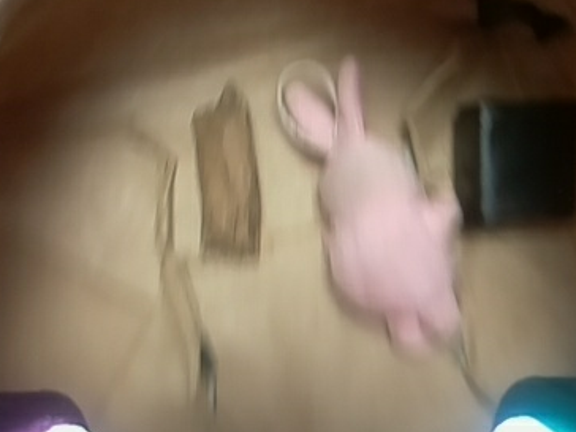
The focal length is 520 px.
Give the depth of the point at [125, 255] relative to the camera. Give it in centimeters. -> Roughly 19.2 cm from the viewpoint.
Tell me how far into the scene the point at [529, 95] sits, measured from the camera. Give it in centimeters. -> 20.4 cm, roughly.
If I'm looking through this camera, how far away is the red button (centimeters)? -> I can't spot any red button.
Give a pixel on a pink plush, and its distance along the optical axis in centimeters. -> [388, 228], 17.4 cm
